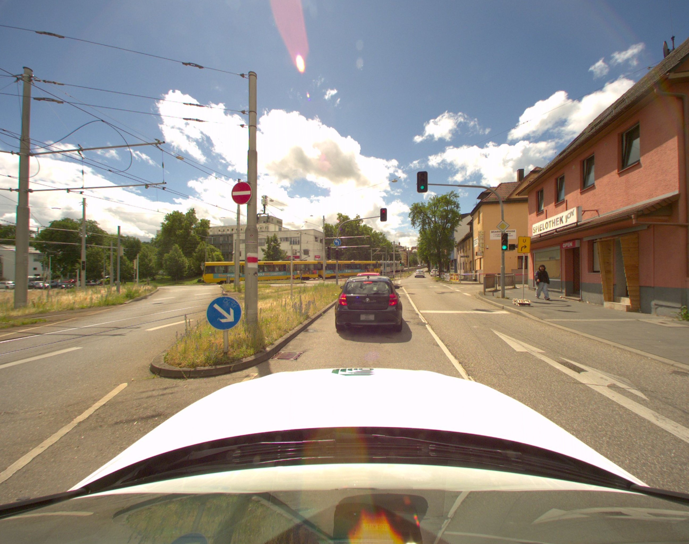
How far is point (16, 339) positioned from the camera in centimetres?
645

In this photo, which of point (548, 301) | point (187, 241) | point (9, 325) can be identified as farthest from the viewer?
point (187, 241)

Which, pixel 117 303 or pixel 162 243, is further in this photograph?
pixel 162 243

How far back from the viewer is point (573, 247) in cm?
1226

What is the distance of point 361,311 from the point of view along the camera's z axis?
6.13 metres

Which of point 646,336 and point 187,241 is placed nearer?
point 646,336

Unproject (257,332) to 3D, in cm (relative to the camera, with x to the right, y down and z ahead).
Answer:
(-199, 133, 558)

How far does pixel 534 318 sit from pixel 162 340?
10.2 m

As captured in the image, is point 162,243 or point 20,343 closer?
point 20,343

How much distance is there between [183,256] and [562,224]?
228 ft

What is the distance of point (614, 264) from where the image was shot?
30.5 feet

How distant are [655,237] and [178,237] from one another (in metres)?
82.9

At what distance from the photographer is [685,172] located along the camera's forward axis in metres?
6.94

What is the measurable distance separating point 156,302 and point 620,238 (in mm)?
20914

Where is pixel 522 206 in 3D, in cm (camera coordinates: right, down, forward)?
(1791, -653, 2666)

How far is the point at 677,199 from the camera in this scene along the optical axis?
7.06 m

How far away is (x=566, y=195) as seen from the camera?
12335mm

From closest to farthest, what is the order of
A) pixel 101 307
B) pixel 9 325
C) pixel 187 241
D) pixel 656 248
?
1. pixel 656 248
2. pixel 9 325
3. pixel 101 307
4. pixel 187 241

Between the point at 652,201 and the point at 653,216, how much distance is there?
45 centimetres

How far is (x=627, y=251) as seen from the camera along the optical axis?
27.6 ft

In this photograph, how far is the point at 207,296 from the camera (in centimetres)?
1797

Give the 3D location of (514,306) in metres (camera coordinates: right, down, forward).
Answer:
(6.21, 1.34, 9.70)

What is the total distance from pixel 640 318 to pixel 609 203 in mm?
4791
